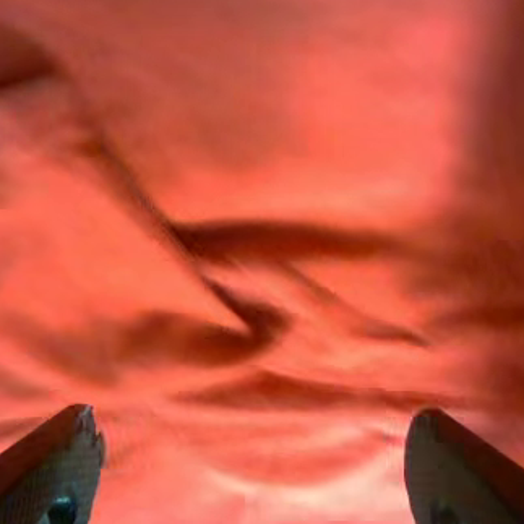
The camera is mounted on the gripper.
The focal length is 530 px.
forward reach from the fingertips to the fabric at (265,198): 2.1 inches.
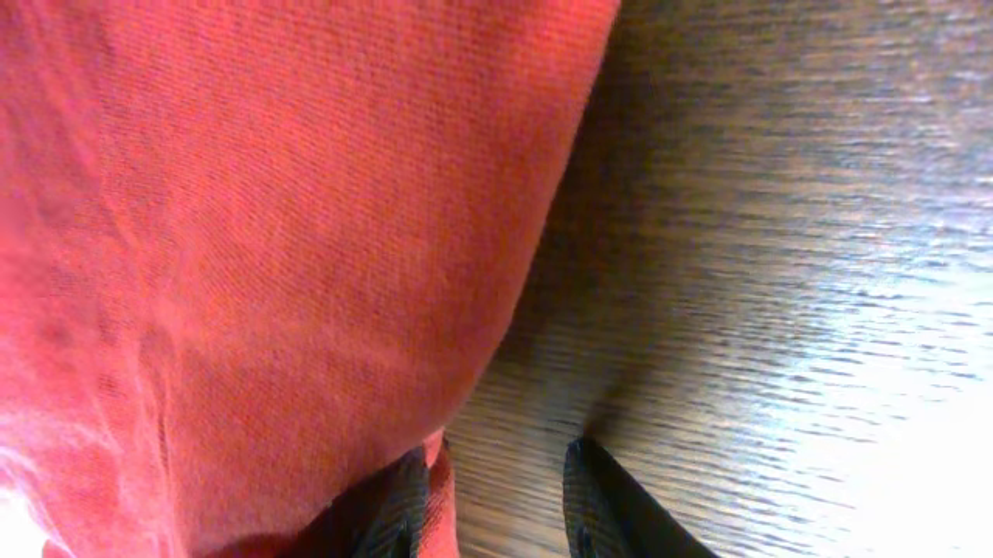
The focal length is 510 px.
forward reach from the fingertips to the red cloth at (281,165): 0.3 inches.
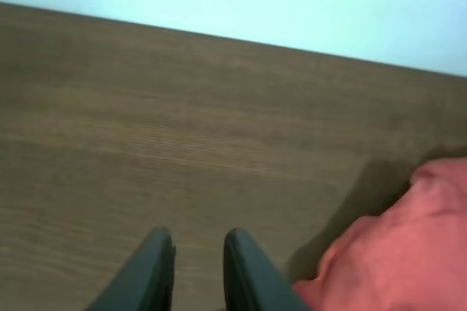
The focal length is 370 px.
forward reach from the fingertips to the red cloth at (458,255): 6.1 inches.
